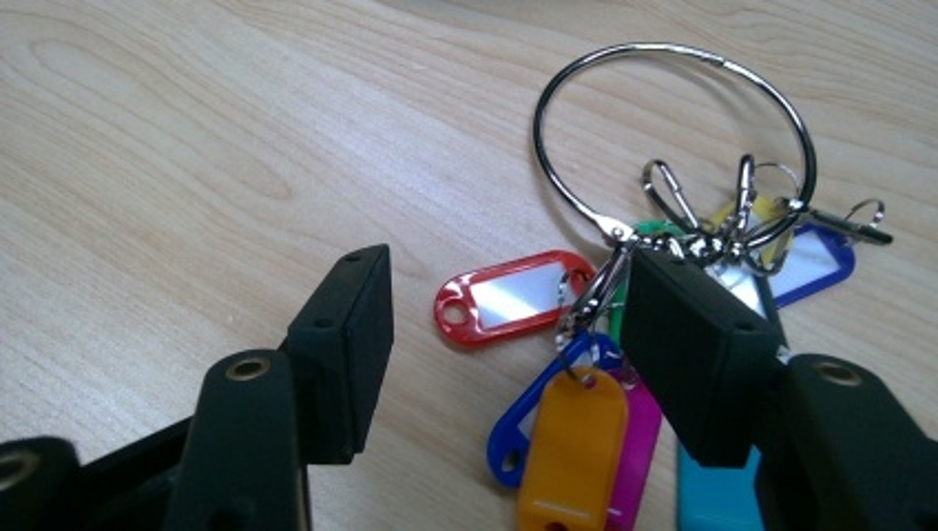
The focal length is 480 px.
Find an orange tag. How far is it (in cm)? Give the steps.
Location: (578, 436)
Edge pixels: (532, 443), (619, 462)
Apparent span = sqrt((619 - 532)**2 + (462 - 443)**2) = 89 px
Actual span ~ 2.1 cm
Distance = focal length * actual span / apparent span = 480 * 2.1 / 89 = 11.3 cm
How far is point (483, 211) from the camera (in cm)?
15.1
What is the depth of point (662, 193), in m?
0.158
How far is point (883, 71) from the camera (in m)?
0.186
